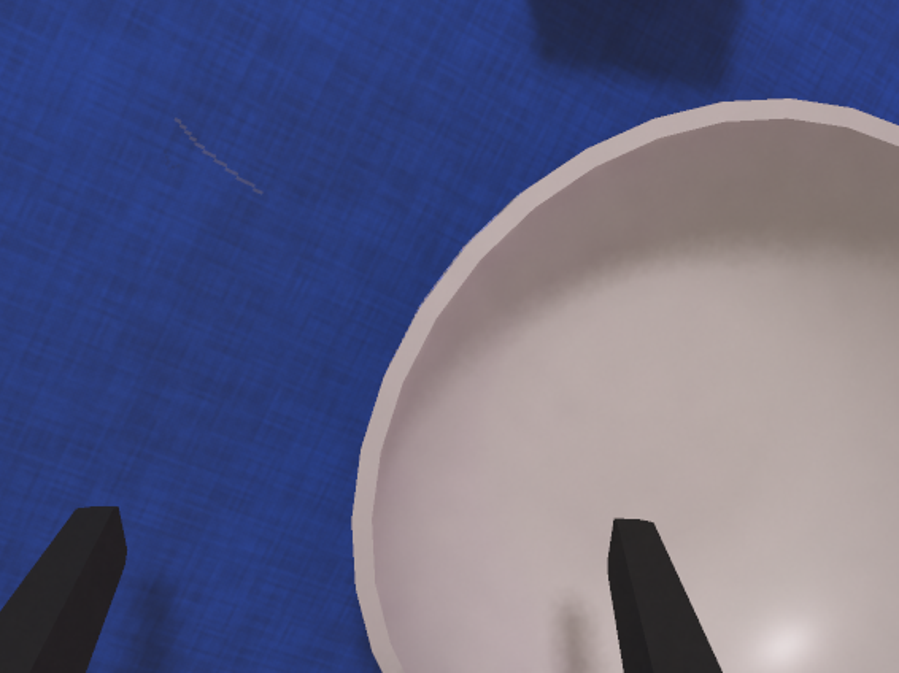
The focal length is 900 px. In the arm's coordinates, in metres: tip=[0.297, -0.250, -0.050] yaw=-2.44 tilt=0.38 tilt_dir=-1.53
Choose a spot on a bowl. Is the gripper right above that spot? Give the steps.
Bowl: pixel (710, 402)
Where the gripper would land: (363, 523)
Gap right in the image: about 0.074 m
Gap up in the image: about 0.003 m
Image right, in the arm's axes = (cos(yaw), sin(yaw)) = (cos(-2.44), sin(-2.44)) = (-0.764, -0.645)
Image up, in the arm's axes = (-sin(yaw), cos(yaw)) = (0.645, -0.764)
Move = gap right * image right + gap up * image up = 0.074 * (-0.764, -0.645) + 0.003 * (0.645, -0.764) = (-0.055, -0.050) m
Target = tip + move = (0.297, -0.250) + (-0.055, -0.050) = (0.242, -0.300) m
Distance to move = sqrt((-0.055)^2 + (-0.050)^2) = 0.074 m
Lined up (within 0.02 m)? 0.074 >= 0.02, so no
